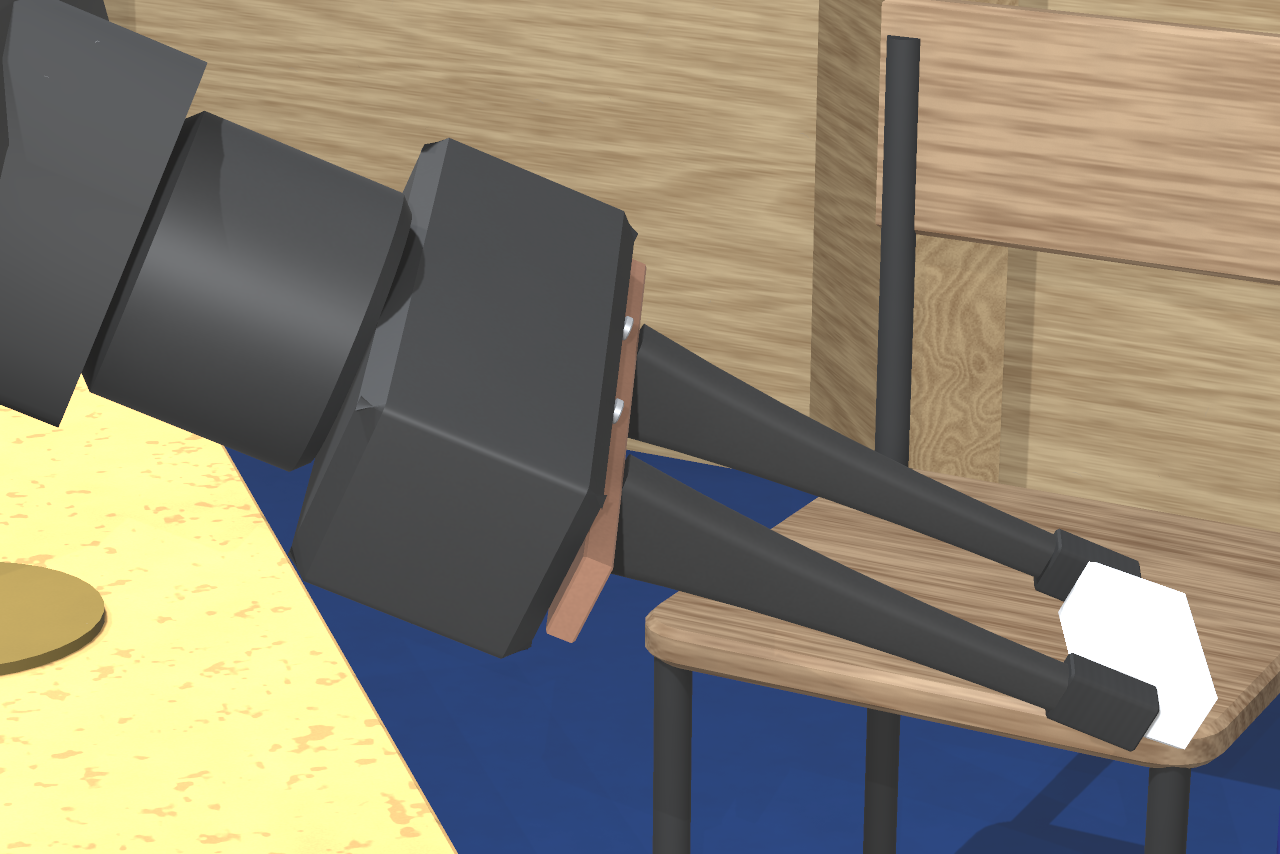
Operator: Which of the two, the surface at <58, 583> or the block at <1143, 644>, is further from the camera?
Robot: the surface at <58, 583>
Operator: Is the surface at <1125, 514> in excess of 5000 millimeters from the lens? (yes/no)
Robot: no
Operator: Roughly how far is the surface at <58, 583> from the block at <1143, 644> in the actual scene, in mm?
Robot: 561 millimeters
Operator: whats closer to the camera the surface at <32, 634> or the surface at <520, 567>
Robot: the surface at <520, 567>
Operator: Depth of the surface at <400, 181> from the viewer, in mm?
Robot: 4297 millimeters
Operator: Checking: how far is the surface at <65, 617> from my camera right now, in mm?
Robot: 1129 millimeters
